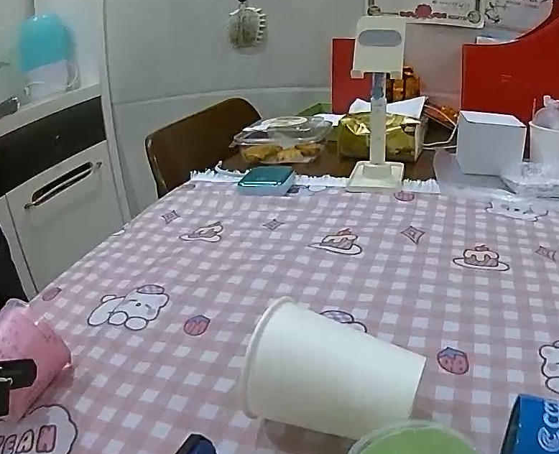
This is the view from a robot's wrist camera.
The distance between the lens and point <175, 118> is 131.7 centimetres.
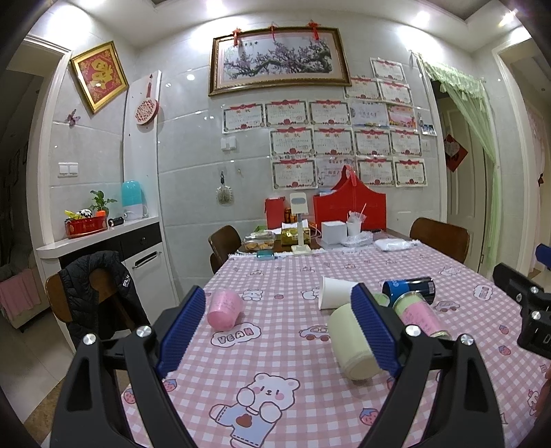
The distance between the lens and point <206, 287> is 56.8 centimetres.
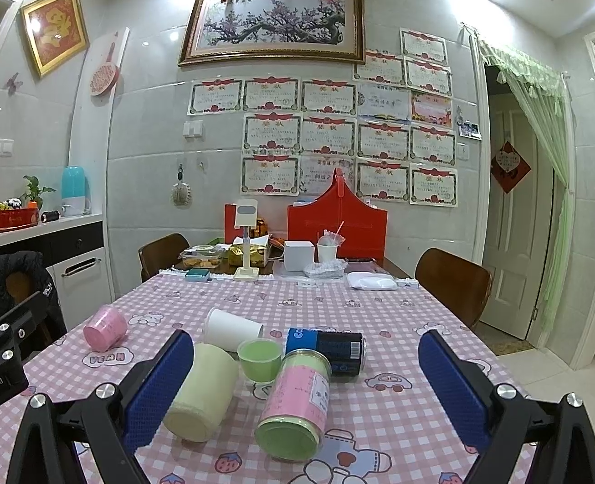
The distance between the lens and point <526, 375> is 120.4 centimetres.
